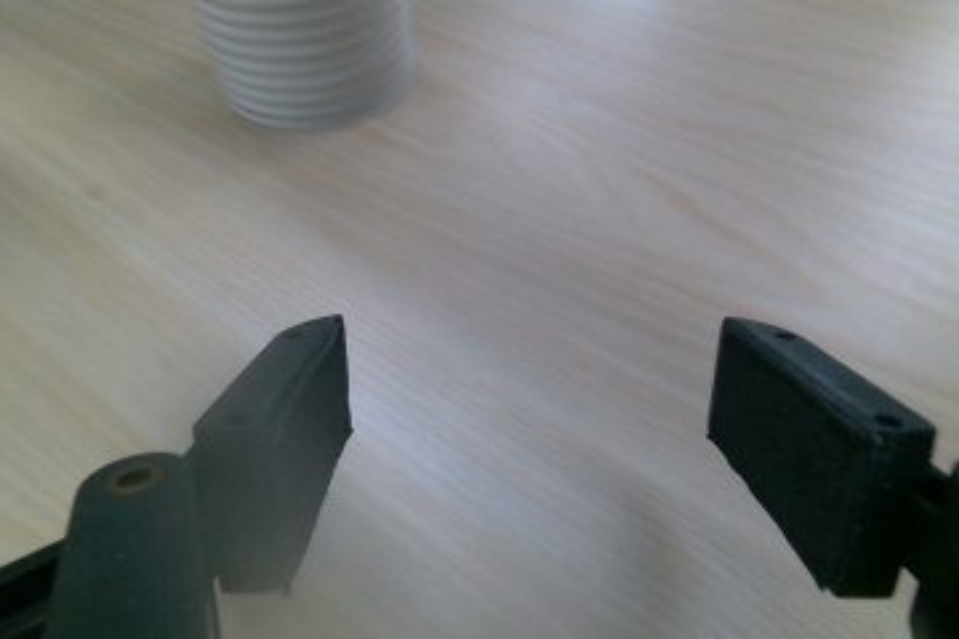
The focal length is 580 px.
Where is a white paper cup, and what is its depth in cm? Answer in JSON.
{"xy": [313, 57], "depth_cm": 18.0}
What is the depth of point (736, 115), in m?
0.205
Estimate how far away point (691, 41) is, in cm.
23.5
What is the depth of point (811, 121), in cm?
20.3
